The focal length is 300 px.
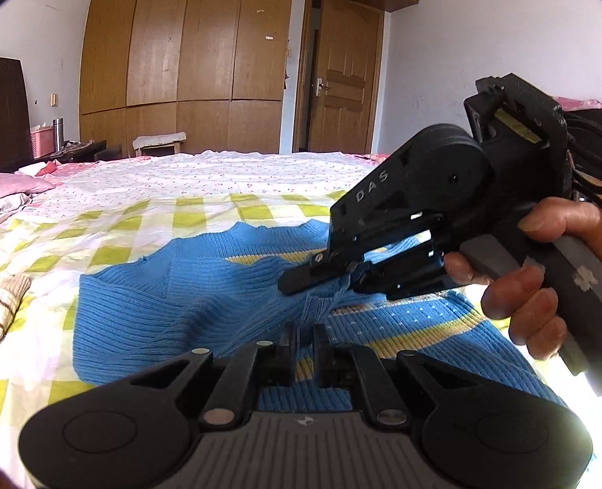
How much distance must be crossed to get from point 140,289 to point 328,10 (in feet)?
10.412

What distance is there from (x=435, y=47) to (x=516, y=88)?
279.6 cm

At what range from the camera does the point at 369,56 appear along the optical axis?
267.9 centimetres

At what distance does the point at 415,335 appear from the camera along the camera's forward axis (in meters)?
0.252

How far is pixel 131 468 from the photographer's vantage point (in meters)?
0.036

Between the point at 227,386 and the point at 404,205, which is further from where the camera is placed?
the point at 404,205

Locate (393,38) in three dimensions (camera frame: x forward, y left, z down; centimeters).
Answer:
(255.1, -100.3, -230.3)

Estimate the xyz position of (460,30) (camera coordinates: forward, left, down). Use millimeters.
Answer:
(1712, -1320, -1834)

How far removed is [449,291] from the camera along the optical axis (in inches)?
12.25

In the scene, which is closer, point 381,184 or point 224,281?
point 381,184

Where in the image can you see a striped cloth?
(3, 303)

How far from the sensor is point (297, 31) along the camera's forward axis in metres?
2.356

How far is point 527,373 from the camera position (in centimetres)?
19.4

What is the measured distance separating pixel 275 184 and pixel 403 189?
0.603 m

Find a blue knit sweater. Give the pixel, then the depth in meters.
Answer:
(176,303), 0.242 meters

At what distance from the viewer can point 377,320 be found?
0.266 metres

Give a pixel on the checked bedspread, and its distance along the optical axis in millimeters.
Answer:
(117, 224), 422 millimeters

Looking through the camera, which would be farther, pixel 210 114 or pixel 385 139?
pixel 385 139

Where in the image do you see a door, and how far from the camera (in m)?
[342,86], 2.675 m

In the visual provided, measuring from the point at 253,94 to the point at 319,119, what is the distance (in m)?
0.838

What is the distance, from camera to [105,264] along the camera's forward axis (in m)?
0.306
